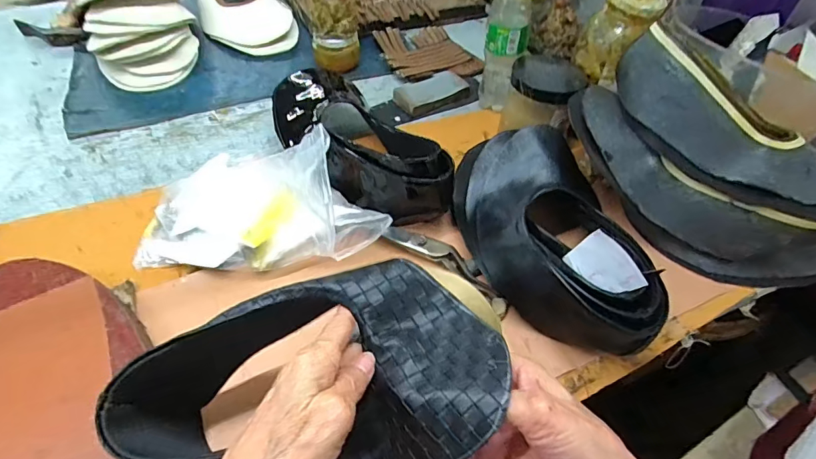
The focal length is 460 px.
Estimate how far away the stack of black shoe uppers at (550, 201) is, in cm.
43.5
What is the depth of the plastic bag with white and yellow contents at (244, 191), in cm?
45.6
